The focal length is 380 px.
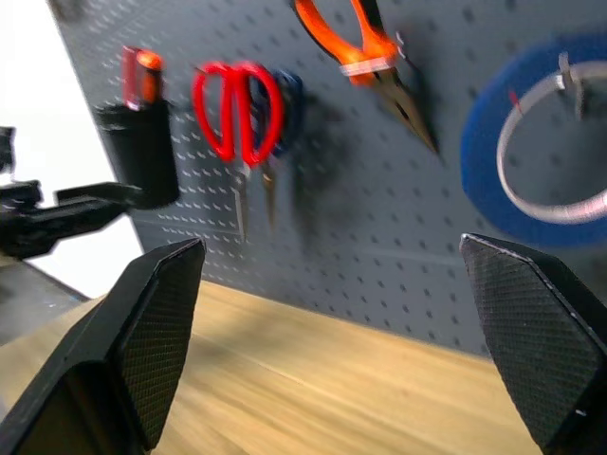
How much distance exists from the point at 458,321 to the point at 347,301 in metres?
0.122

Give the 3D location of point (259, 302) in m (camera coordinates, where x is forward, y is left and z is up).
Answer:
(0.507, 0.053, -0.103)

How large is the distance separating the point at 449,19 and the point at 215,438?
371 millimetres

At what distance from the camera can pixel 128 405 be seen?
0.063 meters

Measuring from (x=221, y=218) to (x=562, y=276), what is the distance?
47.0 cm

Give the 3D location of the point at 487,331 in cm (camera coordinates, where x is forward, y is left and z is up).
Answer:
(9.1, -4.7, -2.6)

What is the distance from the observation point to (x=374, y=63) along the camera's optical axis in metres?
0.237

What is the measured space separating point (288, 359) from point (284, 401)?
5.3 centimetres

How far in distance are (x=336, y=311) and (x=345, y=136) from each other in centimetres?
21.2

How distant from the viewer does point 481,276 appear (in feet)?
0.309

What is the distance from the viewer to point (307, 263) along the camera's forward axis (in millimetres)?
441

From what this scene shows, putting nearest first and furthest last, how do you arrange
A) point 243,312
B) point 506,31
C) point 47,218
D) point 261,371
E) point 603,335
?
point 603,335 < point 506,31 < point 47,218 < point 261,371 < point 243,312

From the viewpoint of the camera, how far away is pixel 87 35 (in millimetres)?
549

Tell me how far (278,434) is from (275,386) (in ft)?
0.182

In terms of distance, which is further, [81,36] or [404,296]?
[81,36]

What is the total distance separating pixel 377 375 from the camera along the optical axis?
0.347 m

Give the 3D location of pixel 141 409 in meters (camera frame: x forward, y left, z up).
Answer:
(0.065, 0.028, -0.032)

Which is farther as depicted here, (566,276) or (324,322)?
(324,322)

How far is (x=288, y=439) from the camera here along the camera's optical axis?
307mm

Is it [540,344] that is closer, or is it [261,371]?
[540,344]

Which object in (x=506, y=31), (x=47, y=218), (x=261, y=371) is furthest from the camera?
(x=261, y=371)

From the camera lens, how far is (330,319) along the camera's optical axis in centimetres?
43.4

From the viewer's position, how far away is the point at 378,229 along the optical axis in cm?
34.9
